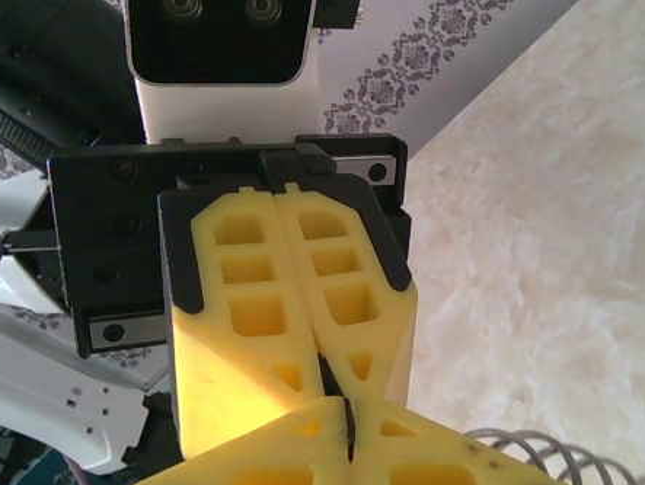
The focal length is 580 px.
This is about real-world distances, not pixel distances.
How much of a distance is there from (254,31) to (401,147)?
6.4cm

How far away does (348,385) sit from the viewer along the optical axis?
103 millimetres

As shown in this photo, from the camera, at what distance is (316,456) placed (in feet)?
0.239

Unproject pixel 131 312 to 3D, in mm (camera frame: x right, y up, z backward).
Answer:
(-57, -21, -176)

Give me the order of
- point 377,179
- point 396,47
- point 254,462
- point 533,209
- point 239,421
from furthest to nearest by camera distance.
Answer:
1. point 396,47
2. point 533,209
3. point 377,179
4. point 239,421
5. point 254,462

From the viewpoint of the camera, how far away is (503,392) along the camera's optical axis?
424mm

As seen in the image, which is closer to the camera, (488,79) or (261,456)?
(261,456)

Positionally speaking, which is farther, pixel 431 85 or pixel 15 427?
pixel 431 85

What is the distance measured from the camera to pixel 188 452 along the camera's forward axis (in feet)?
0.396

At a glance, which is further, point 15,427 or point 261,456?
point 15,427

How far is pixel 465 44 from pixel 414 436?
2.240 ft

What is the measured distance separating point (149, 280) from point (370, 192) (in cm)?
6.8

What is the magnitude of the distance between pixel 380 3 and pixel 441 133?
0.168m

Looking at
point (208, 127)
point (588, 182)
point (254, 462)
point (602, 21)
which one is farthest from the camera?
point (602, 21)

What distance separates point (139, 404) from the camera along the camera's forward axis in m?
0.516

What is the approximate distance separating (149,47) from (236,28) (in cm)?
2.1

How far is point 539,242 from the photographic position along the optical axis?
1.560 feet

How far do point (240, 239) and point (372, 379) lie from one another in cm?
4.6

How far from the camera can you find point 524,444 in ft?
1.260

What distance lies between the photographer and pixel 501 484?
66 mm

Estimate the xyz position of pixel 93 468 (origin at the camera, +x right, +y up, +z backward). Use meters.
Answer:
(-0.189, -0.186, -0.489)

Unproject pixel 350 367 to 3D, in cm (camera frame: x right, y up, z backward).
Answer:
(0.5, -2.3, -10.7)

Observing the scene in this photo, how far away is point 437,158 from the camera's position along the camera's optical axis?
0.661m
